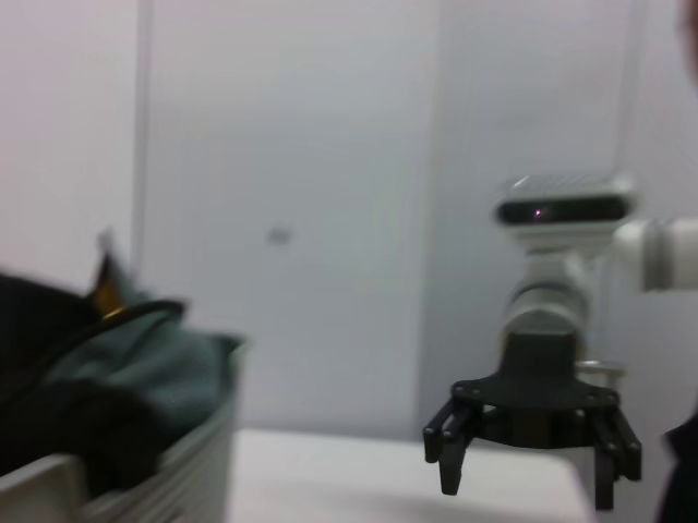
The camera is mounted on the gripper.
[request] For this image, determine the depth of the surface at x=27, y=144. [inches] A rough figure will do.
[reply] 27
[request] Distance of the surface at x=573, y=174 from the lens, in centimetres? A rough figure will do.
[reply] 136
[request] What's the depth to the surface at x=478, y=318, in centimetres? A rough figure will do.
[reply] 139
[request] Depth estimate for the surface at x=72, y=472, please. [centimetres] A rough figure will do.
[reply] 32
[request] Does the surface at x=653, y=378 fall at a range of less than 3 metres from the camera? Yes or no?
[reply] yes
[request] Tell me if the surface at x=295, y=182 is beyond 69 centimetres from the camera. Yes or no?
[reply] yes
